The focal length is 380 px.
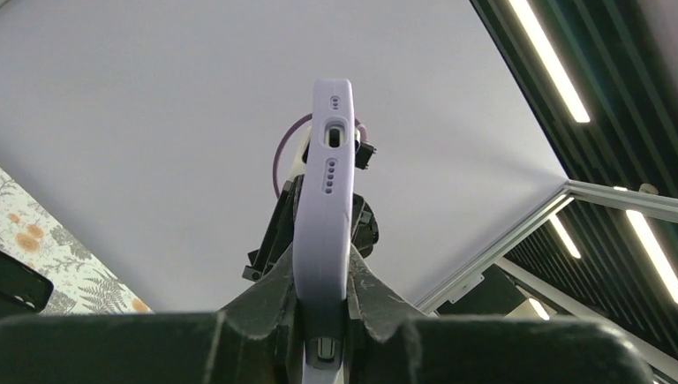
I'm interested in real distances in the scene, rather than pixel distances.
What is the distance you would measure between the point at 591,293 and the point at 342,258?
4.96 meters

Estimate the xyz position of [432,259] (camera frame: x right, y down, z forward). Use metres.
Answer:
(0.223, 0.163, 0.910)

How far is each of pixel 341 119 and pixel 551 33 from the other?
2667 millimetres

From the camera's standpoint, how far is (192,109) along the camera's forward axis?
2.517 ft

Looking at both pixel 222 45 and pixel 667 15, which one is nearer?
pixel 222 45

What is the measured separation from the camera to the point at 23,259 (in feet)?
1.95

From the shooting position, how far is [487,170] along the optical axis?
2.896 ft

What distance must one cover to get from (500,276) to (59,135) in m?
1.08

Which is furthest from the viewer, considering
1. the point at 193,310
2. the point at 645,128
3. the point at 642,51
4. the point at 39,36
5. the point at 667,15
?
the point at 645,128

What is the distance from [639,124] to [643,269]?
161.7 centimetres

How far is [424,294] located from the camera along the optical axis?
0.92 m

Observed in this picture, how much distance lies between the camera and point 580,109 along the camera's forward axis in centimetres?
244.4

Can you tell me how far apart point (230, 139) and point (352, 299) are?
0.75 m

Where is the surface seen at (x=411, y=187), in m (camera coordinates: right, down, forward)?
(0.165, -0.010, 0.864)

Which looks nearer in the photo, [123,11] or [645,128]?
[123,11]

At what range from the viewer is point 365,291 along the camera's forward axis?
9.1 cm

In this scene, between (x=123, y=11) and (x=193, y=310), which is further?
(x=193, y=310)

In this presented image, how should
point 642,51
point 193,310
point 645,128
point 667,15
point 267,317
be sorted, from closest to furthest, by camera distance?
point 267,317
point 193,310
point 667,15
point 642,51
point 645,128

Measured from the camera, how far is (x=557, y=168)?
911 millimetres

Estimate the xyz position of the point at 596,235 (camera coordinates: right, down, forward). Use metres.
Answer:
(2.288, 0.385, 3.387)

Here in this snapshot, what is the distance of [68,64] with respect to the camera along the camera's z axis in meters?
0.71

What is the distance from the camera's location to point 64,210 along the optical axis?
75.7 cm

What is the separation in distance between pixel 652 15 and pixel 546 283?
3701 mm
